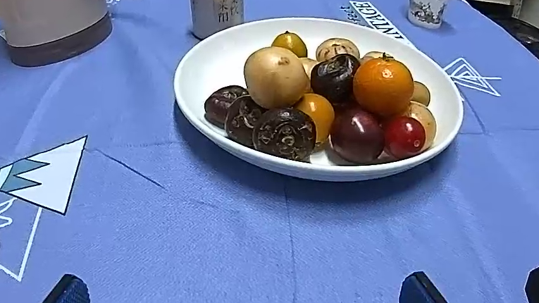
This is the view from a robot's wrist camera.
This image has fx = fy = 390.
Dragging the red cherry tomato located at 403,137 to the right in the image: away from the centre or toward the centre?
(a) toward the centre
(b) away from the centre
b

From the camera's view, which side of the tan round fruit located at 276,77 should I push, left or right, to slide it toward the red cherry tomato located at 403,137?
(a) left
(b) right
a

